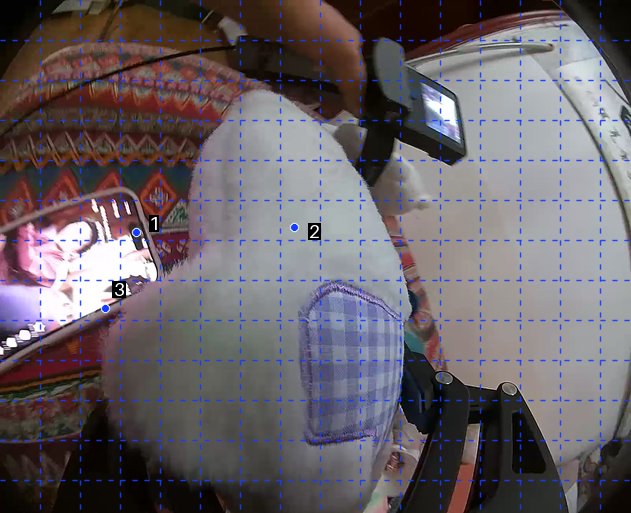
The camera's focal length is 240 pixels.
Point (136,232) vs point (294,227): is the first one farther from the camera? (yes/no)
Yes

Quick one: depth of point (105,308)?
6.6 centimetres

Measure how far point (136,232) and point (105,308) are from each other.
3.7 centimetres

